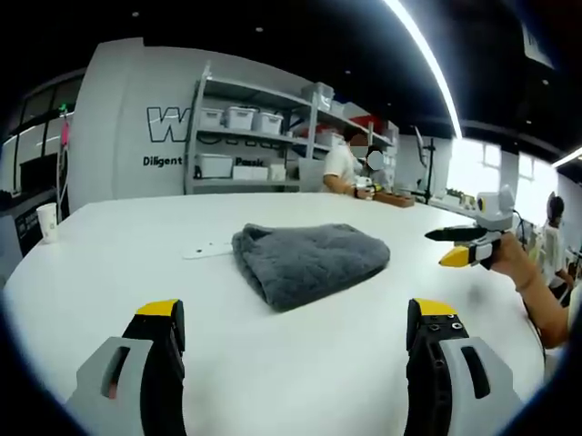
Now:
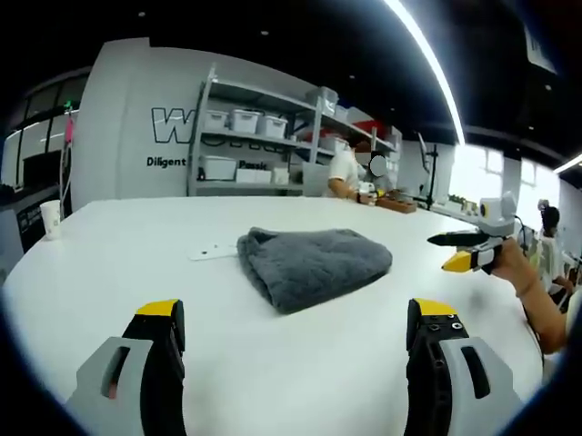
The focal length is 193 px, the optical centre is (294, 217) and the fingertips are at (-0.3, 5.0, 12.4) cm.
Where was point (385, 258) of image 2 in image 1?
[382, 253]
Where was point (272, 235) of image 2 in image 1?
[267, 232]
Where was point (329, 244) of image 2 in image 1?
[325, 240]
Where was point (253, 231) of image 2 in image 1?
[247, 227]
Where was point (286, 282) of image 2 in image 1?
[281, 280]
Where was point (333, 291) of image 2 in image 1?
[329, 287]
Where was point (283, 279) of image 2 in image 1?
[278, 276]
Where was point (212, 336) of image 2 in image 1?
[211, 336]
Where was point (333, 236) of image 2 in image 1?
[329, 231]
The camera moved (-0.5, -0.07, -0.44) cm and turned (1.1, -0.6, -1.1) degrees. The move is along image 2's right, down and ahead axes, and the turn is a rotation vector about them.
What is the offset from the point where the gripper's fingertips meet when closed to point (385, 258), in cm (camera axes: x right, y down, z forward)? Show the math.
Same point in image 1: (382, 253)
Lens distortion: small
Corrected for the turn = (382, 253) rotated by (-1.1, 0.6, 1.1) degrees = (384, 259)
Shift in x = 384 - 385 = -1 px, too small to triangulate
Depth by eye ~ 31.6 cm
Right of the camera ~ 16.4 cm
Down from the camera ~ 7.4 cm
Offset = (right, down, depth) - fingertips = (16.4, 7.4, 31.6) - (-0.3, 5.0, 12.4) = (16.7, 2.4, 19.2) cm
Between the fingers? no
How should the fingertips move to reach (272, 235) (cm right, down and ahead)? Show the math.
Same point in image 1: (267, 232)
Lens distortion: small
Corrected for the turn = (267, 232) rotated by (-1.1, 0.6, 1.1) degrees = (269, 235)
Shift in x = 269 - 272 = -3 px, too small to triangulate
Depth by eye ~ 32.7 cm
Right of the camera = (x - centre x) * depth / focal length = (272 - 294) * 32.7 / 193 = -3.7 cm
Down from the camera = (y - centre y) * depth / focal length = (235 - 217) * 32.7 / 193 = 3.0 cm
Offset = (right, down, depth) - fingertips = (-3.7, 3.0, 32.7) - (-0.3, 5.0, 12.4) = (-3.4, -2.0, 20.3) cm
Between the fingers? no
